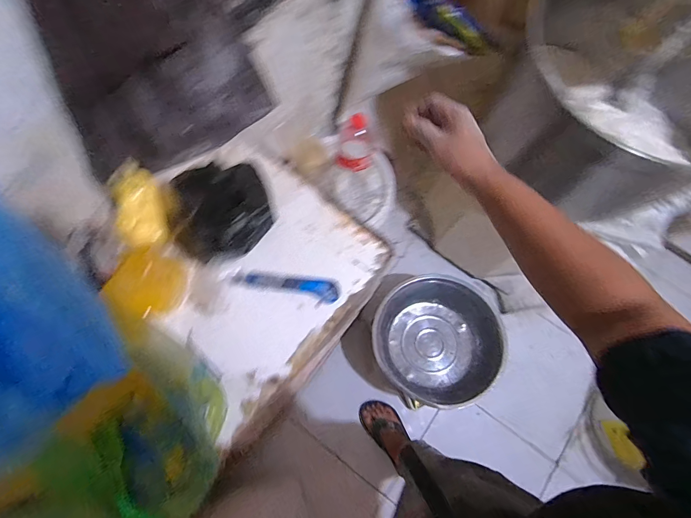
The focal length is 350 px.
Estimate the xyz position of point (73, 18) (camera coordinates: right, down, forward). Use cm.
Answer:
(-29.2, -25.8, 38.0)

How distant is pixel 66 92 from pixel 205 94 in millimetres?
220

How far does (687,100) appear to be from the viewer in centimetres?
77.6

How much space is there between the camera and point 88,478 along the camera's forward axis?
1.513 ft

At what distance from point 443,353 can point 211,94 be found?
0.969 metres

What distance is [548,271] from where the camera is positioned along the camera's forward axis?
364mm

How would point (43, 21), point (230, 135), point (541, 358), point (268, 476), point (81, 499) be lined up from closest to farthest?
point (43, 21) < point (81, 499) < point (230, 135) < point (268, 476) < point (541, 358)

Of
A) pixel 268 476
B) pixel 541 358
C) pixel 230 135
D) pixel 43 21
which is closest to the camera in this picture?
pixel 43 21

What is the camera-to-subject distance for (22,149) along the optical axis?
1.359ft

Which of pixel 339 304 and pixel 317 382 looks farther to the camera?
pixel 317 382

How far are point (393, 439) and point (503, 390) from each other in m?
0.435

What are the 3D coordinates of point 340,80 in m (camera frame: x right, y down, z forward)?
(-0.015, -0.500, 0.987)

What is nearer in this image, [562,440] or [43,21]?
[43,21]

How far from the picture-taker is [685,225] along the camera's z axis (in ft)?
4.258

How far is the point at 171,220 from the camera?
545 mm

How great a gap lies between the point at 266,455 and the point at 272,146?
0.900 meters

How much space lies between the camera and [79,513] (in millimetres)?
455

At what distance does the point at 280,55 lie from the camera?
713 millimetres

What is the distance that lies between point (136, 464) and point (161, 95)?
52.7cm

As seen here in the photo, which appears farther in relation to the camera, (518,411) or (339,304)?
(518,411)

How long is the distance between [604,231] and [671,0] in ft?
2.347

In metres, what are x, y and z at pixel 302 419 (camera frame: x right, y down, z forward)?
(-0.140, 0.526, 1.156)

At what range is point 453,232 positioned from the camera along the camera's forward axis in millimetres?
1302
